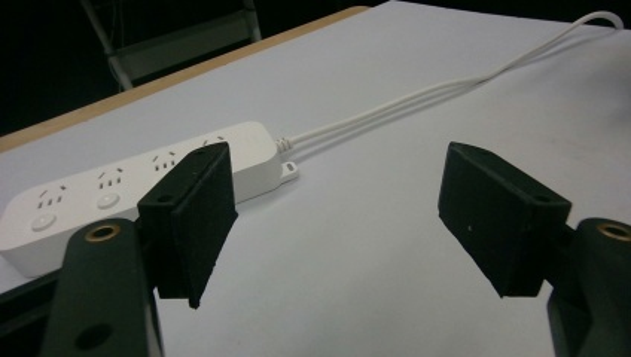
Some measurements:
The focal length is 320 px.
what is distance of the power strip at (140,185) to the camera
About 0.245 m
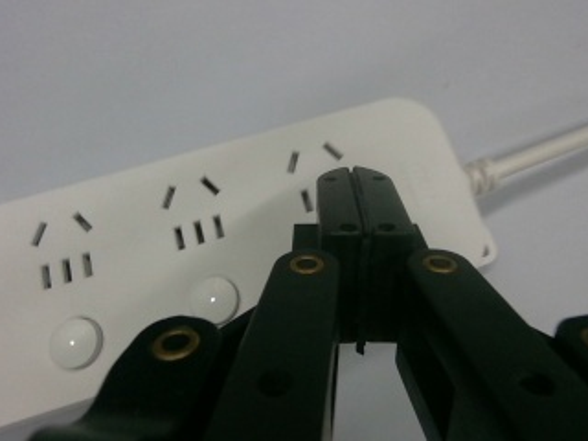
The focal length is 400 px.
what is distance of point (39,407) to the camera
About 0.118 m
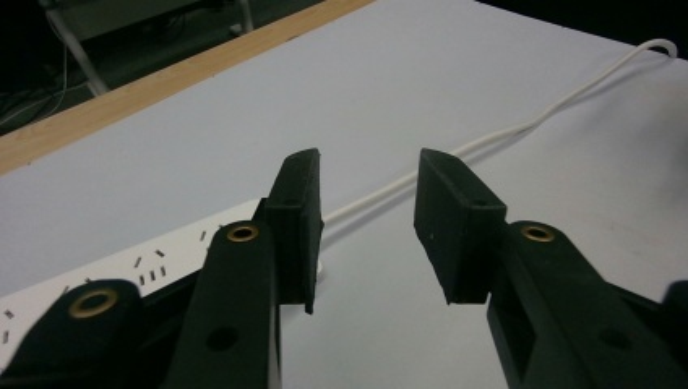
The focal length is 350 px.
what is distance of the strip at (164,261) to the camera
About 0.224 m
